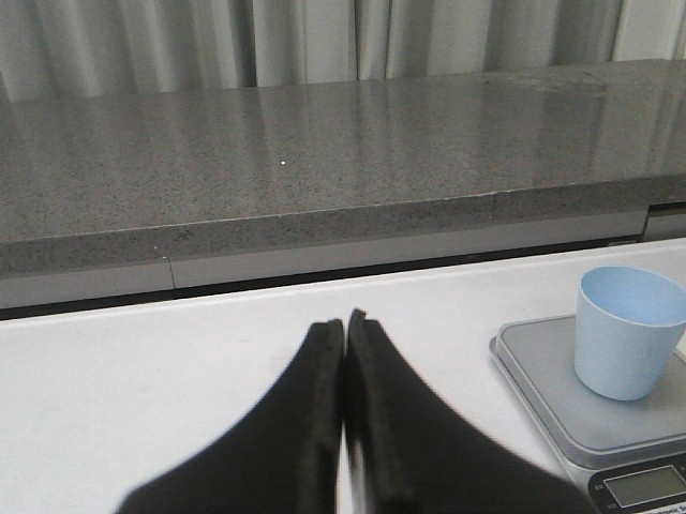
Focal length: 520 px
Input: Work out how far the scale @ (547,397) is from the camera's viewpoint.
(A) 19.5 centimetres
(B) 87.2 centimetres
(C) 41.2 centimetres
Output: C
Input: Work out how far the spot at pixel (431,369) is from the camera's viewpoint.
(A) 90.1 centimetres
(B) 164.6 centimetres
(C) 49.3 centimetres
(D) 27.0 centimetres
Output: C
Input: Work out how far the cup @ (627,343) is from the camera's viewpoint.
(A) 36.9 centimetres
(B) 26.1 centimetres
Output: A
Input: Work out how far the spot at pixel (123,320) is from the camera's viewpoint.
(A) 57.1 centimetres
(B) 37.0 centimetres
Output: A
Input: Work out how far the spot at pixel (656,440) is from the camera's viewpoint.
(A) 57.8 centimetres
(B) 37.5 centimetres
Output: B
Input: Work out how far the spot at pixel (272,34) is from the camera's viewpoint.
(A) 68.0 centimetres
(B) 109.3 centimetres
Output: B
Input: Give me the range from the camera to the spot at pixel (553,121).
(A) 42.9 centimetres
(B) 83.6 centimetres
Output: B
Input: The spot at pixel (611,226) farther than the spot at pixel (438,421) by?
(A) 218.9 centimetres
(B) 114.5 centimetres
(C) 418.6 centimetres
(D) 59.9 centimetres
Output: D
